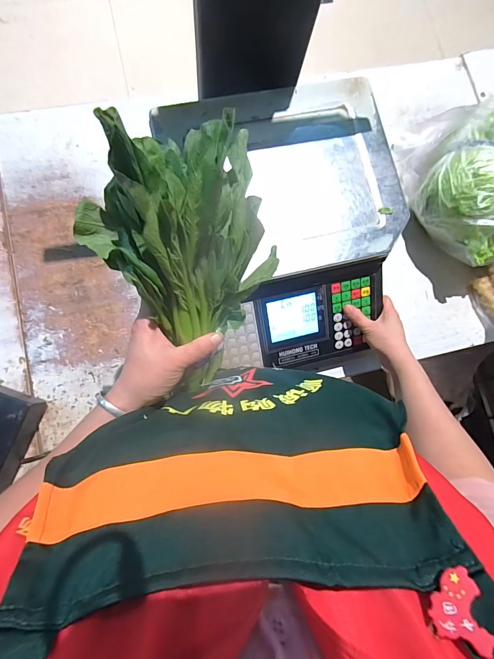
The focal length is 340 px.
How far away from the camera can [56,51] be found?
4.507 ft

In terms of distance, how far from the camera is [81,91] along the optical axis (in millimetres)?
1389

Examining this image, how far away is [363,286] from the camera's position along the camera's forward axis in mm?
545

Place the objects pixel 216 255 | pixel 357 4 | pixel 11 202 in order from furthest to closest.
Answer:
pixel 357 4, pixel 11 202, pixel 216 255

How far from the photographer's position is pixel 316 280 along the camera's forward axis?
52.4cm

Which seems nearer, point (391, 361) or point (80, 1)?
point (391, 361)

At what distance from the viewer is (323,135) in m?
0.519

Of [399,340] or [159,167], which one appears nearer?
[159,167]

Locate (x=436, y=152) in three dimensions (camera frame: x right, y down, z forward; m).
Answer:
(0.329, -0.309, 0.591)

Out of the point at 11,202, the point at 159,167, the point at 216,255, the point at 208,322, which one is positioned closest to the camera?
the point at 159,167

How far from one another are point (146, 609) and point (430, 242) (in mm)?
701

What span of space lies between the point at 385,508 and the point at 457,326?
564mm

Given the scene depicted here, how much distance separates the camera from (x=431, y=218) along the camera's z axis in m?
0.598

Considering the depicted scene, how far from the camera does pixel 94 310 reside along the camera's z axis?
59.9 centimetres

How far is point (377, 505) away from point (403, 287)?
54.4cm

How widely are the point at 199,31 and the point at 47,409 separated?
60.7 centimetres

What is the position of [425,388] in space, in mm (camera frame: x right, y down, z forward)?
(246, 81, 467)

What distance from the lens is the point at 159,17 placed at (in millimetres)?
1386

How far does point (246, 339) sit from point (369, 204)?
275 mm

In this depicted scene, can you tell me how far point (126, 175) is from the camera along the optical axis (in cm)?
24.7

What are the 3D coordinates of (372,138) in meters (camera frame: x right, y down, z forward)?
(0.192, -0.292, 0.518)

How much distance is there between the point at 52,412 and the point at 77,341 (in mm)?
125
